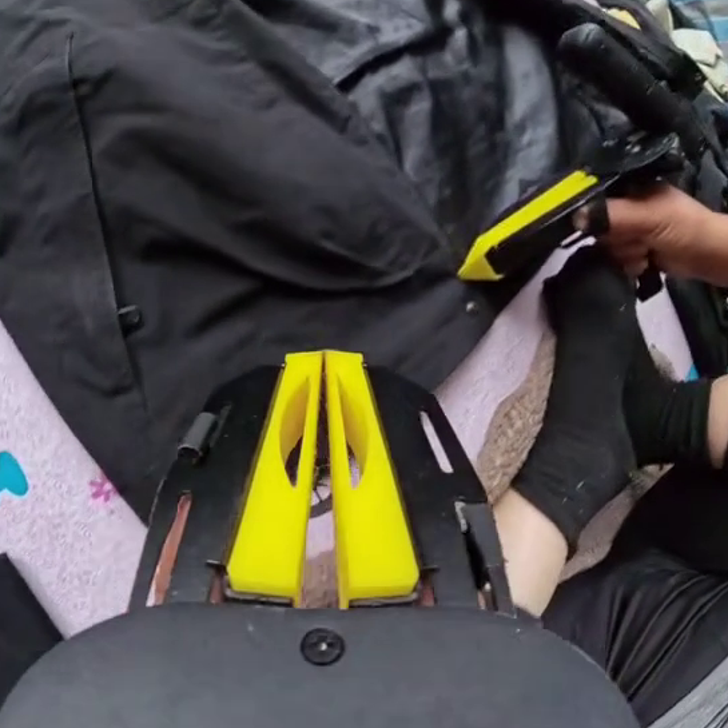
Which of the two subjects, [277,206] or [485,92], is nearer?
[277,206]

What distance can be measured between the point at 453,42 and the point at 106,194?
42.0 centimetres

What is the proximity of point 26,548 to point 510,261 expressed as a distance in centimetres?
45.4

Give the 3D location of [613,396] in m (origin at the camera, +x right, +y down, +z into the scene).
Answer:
(0.240, 0.030, 0.319)

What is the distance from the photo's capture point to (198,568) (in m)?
0.059

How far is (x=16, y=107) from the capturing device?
15.9 centimetres

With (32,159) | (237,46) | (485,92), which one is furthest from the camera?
(485,92)

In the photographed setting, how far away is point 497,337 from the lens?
1.193 feet

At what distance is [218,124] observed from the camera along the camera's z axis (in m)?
0.235

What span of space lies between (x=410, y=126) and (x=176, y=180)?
21.7cm

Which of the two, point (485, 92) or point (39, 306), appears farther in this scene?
point (485, 92)

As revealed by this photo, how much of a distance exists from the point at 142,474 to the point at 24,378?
0.381 ft

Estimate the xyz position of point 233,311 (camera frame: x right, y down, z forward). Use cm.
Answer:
(-9.2, -3.7, 25.3)

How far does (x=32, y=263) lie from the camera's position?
187 mm

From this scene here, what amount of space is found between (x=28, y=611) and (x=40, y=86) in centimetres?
41.3

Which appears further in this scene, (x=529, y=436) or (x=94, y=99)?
(x=529, y=436)

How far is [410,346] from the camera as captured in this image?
12.09 inches

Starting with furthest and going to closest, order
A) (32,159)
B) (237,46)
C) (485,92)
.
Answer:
(485,92)
(237,46)
(32,159)

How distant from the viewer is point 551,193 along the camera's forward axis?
0.269m

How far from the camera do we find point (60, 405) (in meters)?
0.199

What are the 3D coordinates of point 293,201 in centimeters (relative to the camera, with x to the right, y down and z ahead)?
(-4.9, -11.9, 25.6)

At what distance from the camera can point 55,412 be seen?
21.1cm

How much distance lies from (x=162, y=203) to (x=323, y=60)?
203mm
